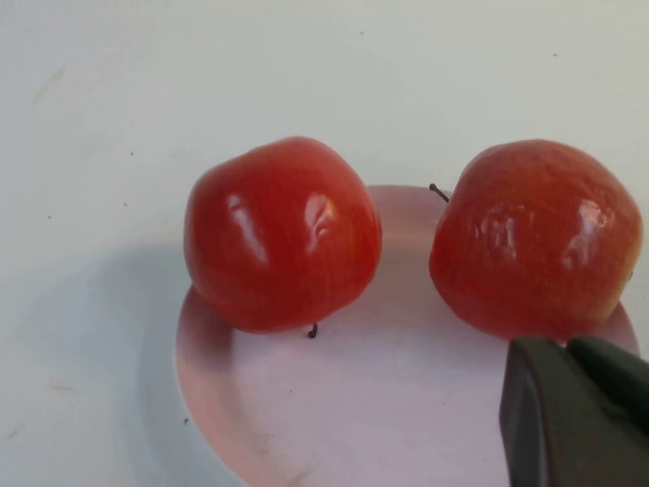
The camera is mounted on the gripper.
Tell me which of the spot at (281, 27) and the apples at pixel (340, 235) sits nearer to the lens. Of the spot at (281, 27) and the apples at pixel (340, 235), the camera is closer to the apples at pixel (340, 235).
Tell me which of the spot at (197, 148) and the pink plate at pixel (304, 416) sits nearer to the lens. Of the spot at (197, 148) and the pink plate at pixel (304, 416), the camera is closer to the pink plate at pixel (304, 416).
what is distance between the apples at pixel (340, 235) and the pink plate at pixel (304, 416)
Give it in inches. The apples at pixel (340, 235) and the pink plate at pixel (304, 416) are 3.0 in apart.
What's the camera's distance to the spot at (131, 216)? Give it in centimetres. The distance between the lens and the spot at (131, 216) is 33.7 cm.
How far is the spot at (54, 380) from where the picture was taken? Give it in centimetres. Relative to the camera, the spot at (54, 380) sits at a depth of 26.0 cm.
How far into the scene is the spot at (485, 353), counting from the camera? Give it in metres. The distance between the lens and the spot at (485, 353) is 0.260 m.
